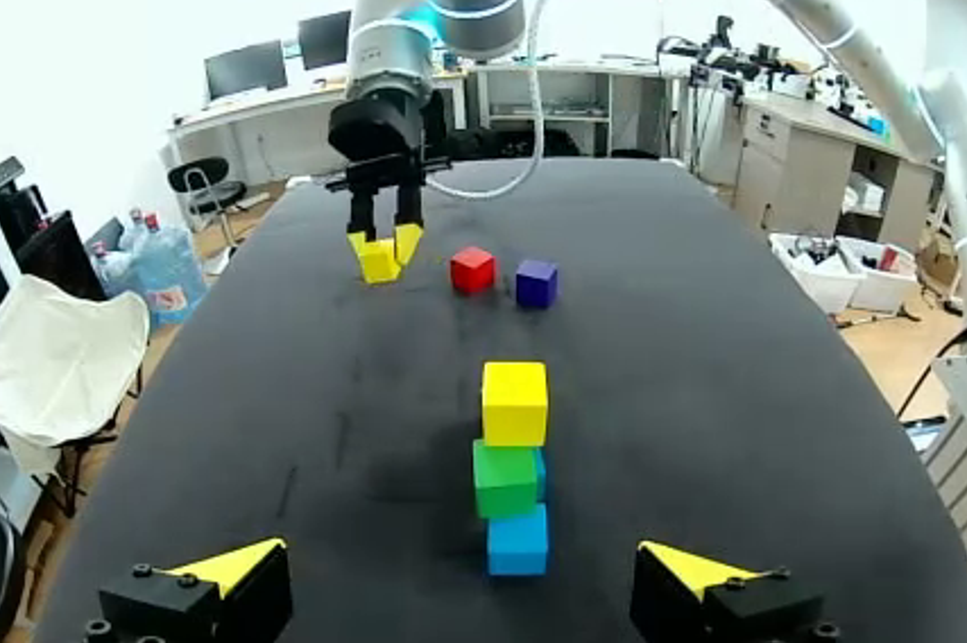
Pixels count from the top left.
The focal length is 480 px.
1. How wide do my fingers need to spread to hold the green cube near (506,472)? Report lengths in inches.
The green cube near (506,472) has a width of 1.2 inches.
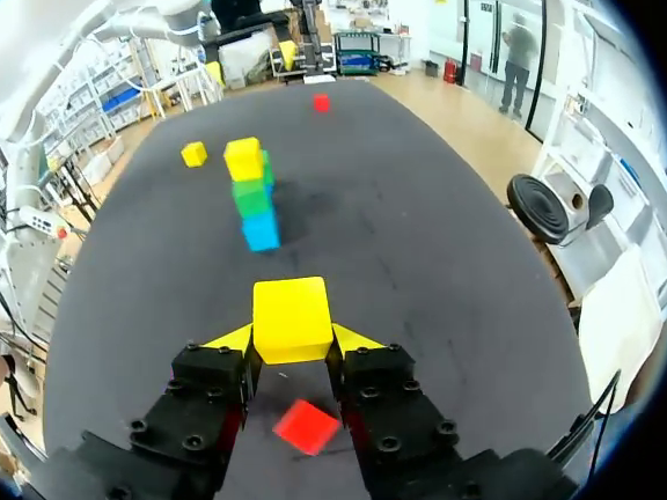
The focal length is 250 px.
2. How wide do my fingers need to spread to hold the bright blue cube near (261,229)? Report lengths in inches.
The bright blue cube near (261,229) has a width of 1.3 inches.
